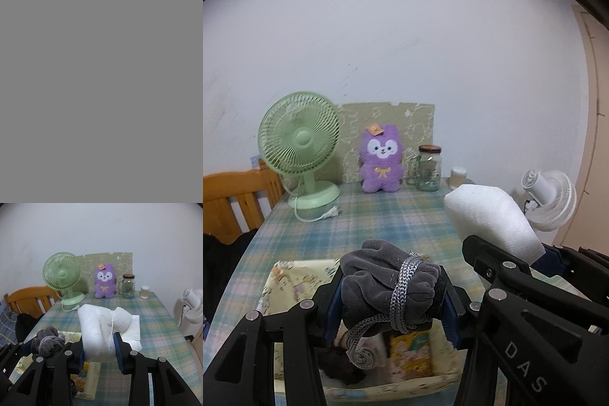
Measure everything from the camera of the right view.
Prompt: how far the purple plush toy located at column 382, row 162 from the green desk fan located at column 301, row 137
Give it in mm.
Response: 261 mm

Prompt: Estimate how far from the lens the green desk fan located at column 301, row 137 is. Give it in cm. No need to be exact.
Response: 38 cm

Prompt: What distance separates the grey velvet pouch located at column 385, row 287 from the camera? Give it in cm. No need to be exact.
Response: 9 cm

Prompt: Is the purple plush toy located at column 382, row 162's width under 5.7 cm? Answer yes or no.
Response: no

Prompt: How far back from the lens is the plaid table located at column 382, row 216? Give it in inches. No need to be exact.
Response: 20 in

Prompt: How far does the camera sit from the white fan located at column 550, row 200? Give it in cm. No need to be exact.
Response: 60 cm

